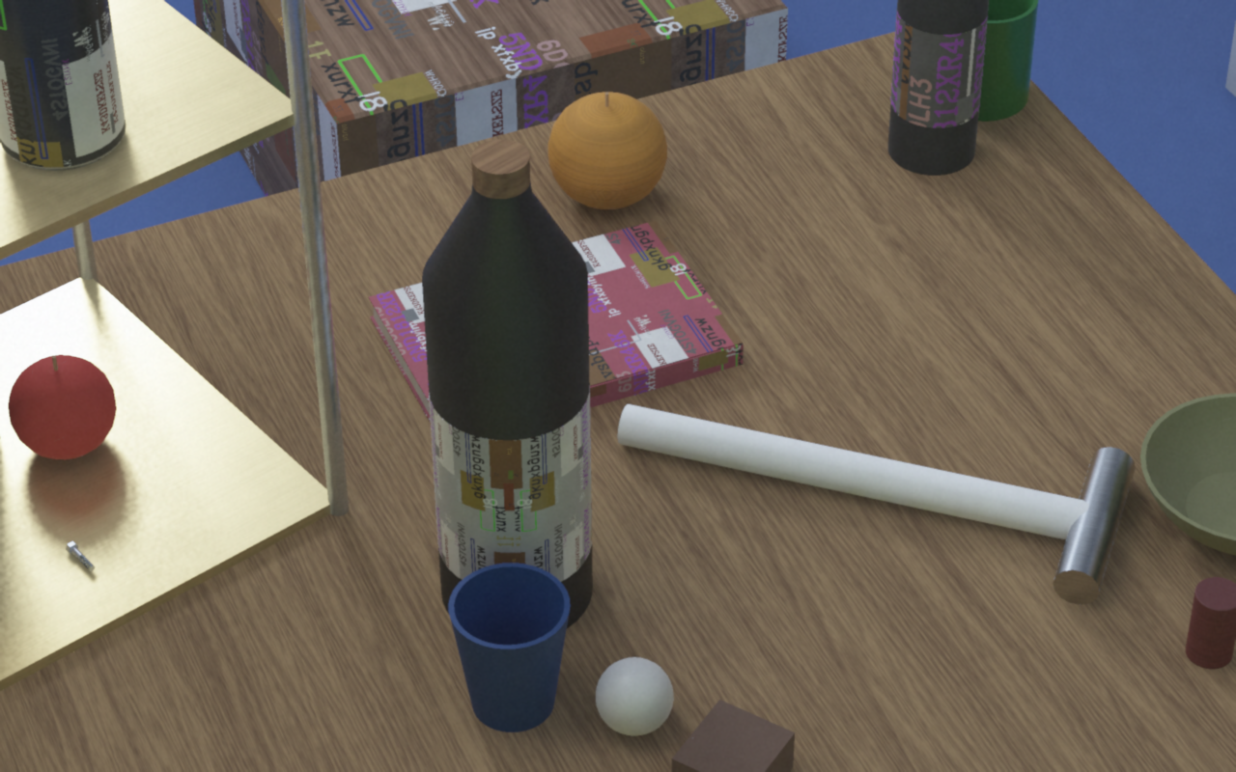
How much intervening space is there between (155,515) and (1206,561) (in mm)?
619

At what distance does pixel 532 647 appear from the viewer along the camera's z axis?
1601mm

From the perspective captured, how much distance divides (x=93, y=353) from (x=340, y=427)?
0.743ft

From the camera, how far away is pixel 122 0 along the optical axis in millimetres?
1681

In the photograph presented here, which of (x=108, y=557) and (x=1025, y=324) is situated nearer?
(x=108, y=557)

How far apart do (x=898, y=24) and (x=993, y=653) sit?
0.49m

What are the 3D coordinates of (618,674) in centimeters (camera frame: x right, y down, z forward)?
(0.0, 15.7, 163.2)

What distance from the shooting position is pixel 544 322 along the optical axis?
5.117ft

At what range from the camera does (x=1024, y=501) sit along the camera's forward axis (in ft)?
5.77

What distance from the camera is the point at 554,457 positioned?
5.330 feet

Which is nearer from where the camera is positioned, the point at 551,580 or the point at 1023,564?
the point at 551,580

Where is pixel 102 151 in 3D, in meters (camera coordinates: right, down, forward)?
(-0.268, -0.122, 1.561)

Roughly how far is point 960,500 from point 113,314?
1.830ft

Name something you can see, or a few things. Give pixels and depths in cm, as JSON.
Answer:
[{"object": "ball", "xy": [634, 696], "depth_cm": 162.5}, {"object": "cylinder", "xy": [1212, 623], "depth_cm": 166.5}]

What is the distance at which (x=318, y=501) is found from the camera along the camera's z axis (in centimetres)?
178.6

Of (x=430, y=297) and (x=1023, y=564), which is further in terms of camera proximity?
(x=1023, y=564)

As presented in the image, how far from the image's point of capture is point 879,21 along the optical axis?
3.76m

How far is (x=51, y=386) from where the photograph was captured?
177.8cm
